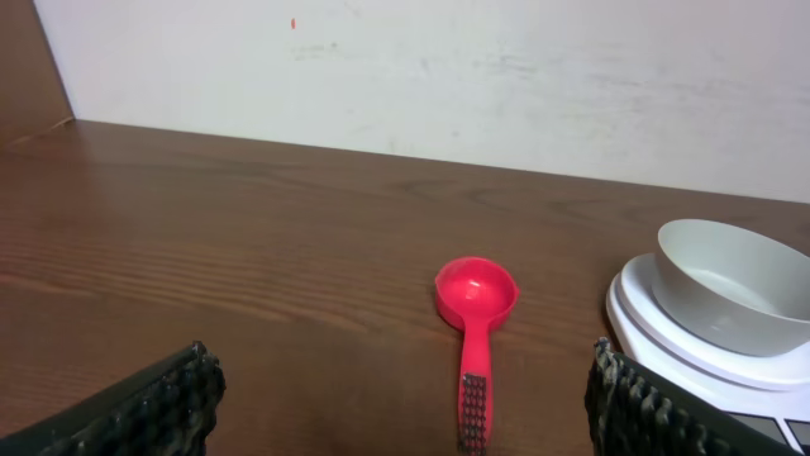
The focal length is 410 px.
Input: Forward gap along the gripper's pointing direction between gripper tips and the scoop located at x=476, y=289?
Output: Around 8.6 inches
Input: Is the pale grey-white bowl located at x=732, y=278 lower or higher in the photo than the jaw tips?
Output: Higher
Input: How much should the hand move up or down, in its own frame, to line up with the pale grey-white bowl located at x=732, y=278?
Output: Down: 4.5 inches
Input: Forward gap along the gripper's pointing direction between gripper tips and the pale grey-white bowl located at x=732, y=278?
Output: Around 8.6 inches
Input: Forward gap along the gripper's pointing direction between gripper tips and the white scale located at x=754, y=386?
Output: Around 5.1 inches
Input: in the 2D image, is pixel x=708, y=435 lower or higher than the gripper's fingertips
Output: Lower
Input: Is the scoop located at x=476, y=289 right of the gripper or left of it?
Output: Right
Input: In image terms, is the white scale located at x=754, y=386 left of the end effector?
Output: No
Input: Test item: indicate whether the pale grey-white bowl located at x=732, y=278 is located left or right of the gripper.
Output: Right
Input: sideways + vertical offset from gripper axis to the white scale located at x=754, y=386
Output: Right: 9.2 inches and down: 5.6 inches
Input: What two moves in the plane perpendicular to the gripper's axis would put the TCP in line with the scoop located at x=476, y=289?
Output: Right: 2.3 inches and down: 5.0 inches
